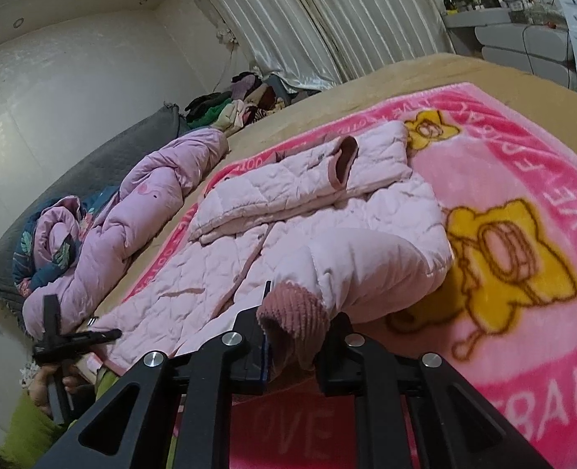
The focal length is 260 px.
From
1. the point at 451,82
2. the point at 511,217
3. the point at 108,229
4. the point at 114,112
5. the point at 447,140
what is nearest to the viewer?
the point at 511,217

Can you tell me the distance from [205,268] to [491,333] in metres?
0.435

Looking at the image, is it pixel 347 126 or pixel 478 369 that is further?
pixel 347 126

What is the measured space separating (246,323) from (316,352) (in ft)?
0.087

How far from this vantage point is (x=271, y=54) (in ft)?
7.589

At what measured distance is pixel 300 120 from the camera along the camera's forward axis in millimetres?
1156

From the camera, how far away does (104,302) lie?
2.509 feet

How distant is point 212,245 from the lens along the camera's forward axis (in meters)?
0.523

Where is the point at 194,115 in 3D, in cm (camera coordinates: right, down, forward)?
(-84.4, -105.9, 199.8)

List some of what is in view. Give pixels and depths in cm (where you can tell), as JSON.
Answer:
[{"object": "pale pink quilted jacket", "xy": [278, 220], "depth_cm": 45.0}, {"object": "lilac quilted duvet", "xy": [128, 220], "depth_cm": 87.7}, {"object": "bed", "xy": [403, 78]}, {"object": "bright pink fleece blanket", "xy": [536, 211]}, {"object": "sleeve", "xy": [361, 261]}, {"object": "grey pillow", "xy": [87, 170], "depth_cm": 127.6}]

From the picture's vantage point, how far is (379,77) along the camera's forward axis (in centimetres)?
115.3

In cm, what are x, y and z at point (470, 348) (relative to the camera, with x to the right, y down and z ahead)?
(15.3, 9.8, 15.9)

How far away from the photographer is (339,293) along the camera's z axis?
0.089 metres

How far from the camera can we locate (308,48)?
84.26 inches

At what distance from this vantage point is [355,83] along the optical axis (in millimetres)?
1325

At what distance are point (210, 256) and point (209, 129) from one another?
3.637ft

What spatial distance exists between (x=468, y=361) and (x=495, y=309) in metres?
0.056
